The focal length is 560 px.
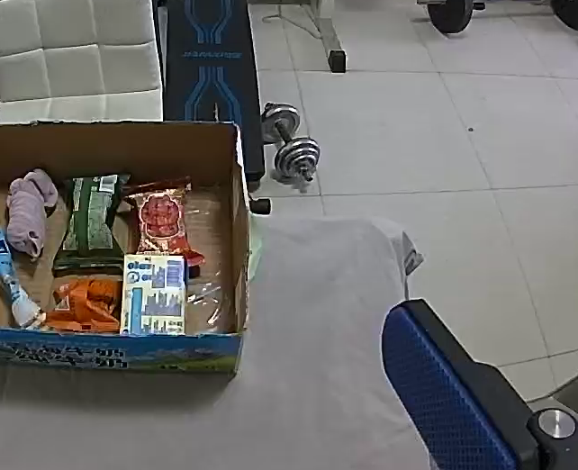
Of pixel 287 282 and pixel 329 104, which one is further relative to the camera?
pixel 329 104

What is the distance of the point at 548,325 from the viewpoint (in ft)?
4.676

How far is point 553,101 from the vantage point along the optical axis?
199.4 cm

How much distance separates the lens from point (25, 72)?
1.071m

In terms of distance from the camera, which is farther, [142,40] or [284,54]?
[284,54]

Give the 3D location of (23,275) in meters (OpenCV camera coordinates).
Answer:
(-0.284, 0.051, 0.554)

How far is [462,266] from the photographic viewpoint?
1504mm

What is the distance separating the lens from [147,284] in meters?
0.513

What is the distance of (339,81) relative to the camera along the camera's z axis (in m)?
1.895

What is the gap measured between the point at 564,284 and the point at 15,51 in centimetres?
158.6

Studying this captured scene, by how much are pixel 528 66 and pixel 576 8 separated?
1.893ft

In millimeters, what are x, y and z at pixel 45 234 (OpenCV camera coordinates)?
(-262, 4, 563)

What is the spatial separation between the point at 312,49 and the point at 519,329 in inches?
48.70

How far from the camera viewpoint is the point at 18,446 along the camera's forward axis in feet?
1.498

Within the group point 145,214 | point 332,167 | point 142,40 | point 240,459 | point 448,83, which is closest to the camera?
point 240,459

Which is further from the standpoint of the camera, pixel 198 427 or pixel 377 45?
pixel 377 45

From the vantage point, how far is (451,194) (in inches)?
65.07

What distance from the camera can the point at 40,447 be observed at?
462 millimetres

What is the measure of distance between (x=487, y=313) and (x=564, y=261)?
1.182 feet

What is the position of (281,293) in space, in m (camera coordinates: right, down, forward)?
(-0.007, 0.063, 0.595)

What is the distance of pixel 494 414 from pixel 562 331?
154.7cm

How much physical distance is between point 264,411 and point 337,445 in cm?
7.9

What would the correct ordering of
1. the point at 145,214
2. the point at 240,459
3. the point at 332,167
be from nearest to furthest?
the point at 240,459, the point at 145,214, the point at 332,167
